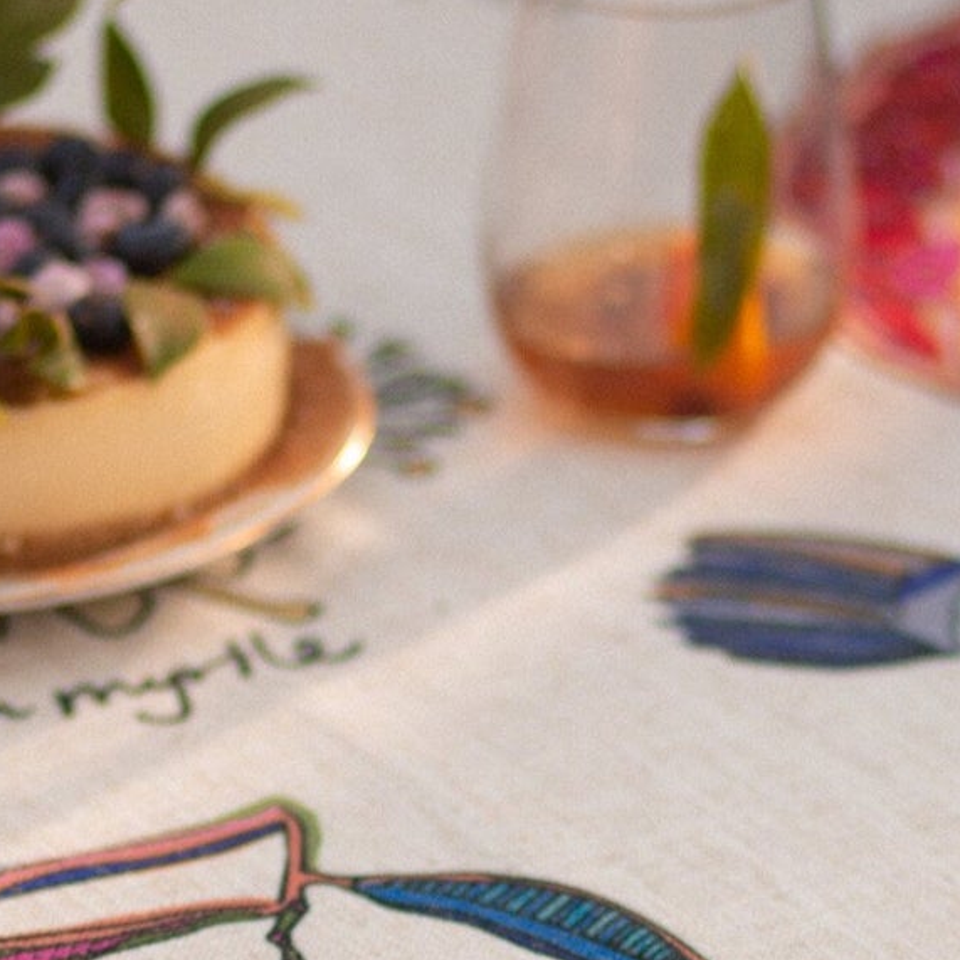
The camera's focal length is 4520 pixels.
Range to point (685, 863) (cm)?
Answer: It's 87.1 centimetres away.
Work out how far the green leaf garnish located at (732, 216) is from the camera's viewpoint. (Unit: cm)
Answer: Its depth is about 97.7 centimetres.
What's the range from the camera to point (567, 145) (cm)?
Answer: It's about 100.1 centimetres away.
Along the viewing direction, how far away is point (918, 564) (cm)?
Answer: About 98.3 centimetres from the camera.
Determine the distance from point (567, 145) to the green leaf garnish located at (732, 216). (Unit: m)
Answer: That's roughly 0.048 metres.
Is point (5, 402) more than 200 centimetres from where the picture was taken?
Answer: nope
